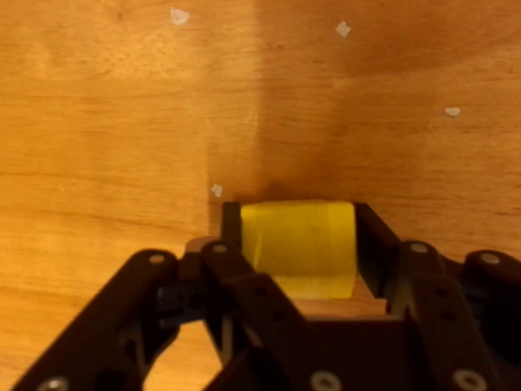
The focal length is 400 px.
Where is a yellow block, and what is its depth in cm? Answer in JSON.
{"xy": [298, 232], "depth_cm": 14.6}
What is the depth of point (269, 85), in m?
0.163
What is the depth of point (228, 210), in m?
0.154
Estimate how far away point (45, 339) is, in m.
0.232
